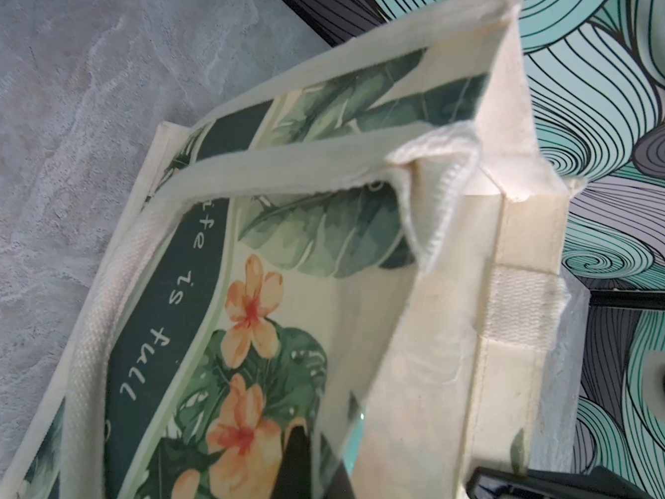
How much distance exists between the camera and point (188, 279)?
0.148 m

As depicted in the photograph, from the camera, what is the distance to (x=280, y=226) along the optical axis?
0.121 meters

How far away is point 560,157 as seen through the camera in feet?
1.721

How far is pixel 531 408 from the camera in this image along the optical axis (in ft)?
0.619

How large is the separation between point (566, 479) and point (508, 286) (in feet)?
0.333

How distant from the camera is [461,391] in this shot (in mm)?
197

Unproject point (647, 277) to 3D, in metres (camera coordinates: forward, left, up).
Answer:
(0.751, -0.655, -0.055)

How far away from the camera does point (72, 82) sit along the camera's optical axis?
0.265m

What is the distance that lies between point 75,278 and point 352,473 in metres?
0.247

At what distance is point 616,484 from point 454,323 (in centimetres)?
11.8

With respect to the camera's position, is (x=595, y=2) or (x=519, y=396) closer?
(x=519, y=396)

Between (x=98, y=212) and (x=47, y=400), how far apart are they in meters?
0.142

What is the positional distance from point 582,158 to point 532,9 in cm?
24.9

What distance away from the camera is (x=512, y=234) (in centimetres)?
20.1

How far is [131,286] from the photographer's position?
186 millimetres

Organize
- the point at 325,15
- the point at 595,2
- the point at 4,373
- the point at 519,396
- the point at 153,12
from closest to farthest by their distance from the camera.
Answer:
the point at 519,396, the point at 4,373, the point at 153,12, the point at 595,2, the point at 325,15

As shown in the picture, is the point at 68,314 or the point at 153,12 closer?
the point at 68,314

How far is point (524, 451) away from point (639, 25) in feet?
1.291

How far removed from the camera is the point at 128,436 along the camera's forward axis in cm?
13.5

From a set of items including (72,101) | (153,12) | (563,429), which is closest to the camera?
(72,101)

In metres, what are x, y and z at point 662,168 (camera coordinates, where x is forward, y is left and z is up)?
(0.493, -0.450, 0.104)

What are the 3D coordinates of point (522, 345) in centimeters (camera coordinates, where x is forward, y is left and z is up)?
(19.3, -10.4, -5.0)

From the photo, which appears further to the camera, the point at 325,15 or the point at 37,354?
the point at 325,15
